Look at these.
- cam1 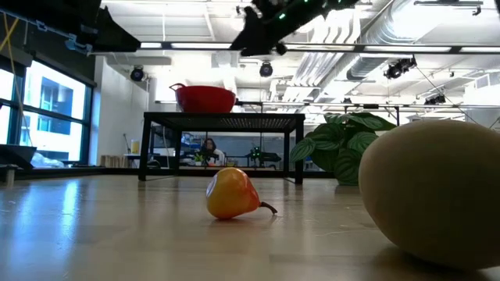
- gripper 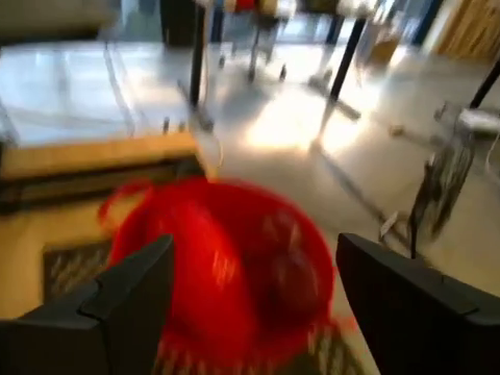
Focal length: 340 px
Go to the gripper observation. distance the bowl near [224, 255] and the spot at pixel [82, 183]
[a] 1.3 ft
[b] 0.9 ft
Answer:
a
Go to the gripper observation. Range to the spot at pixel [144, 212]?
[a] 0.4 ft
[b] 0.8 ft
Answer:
b
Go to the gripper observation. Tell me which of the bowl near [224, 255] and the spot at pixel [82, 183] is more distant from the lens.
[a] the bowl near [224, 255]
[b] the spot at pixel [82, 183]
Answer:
b
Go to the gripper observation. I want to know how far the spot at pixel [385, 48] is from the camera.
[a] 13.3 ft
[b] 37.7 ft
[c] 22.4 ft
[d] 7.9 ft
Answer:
a
